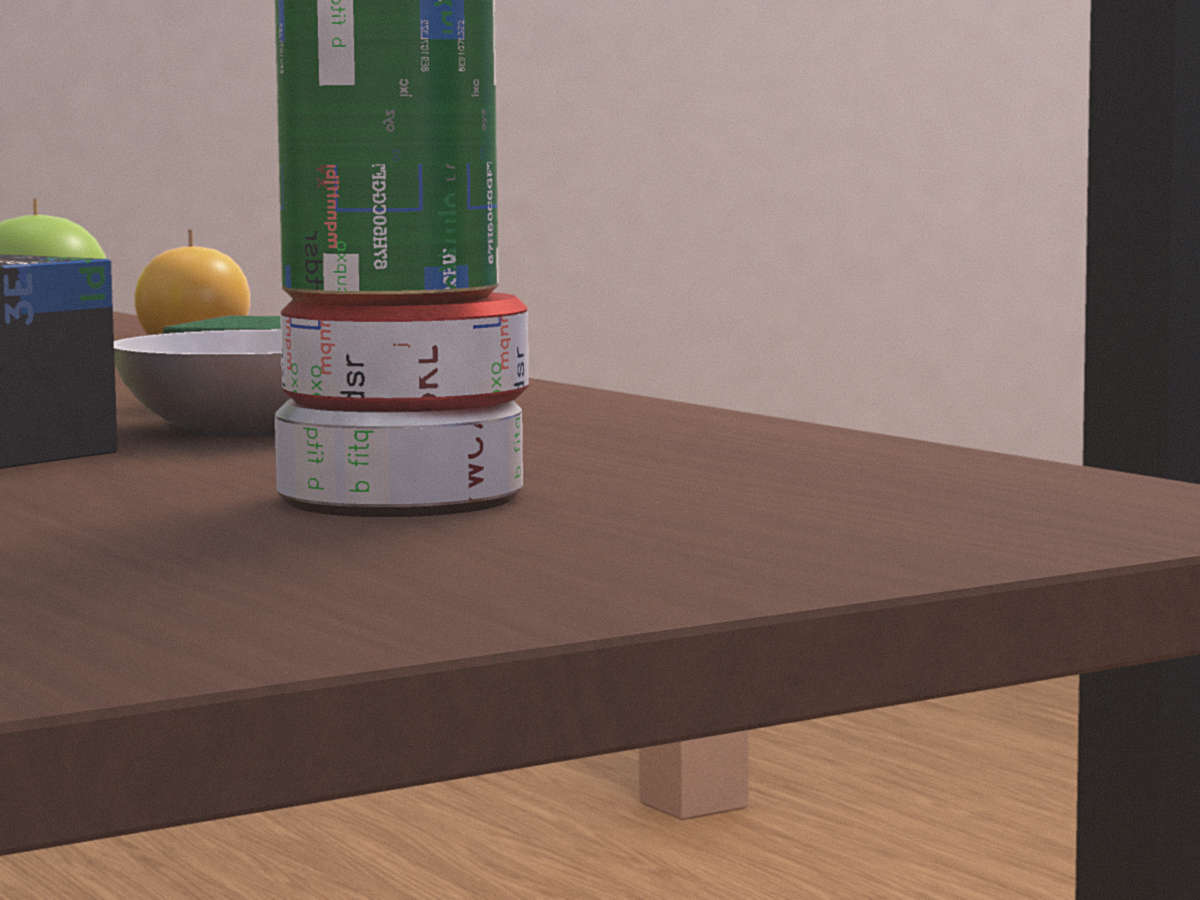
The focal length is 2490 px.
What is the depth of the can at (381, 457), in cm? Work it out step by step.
Physical size ≈ 8.3 cm
Endpoints: (276, 457), (522, 459)
Size in pixels = √((522 - 276)² + (459 - 457)²) = 246 px
Depth = focal length · physical size / size in pixels = 2490 · 8.3 / 246 = 84.0 cm
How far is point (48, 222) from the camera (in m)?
1.460
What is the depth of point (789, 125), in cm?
449.9
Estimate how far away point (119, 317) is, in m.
1.697
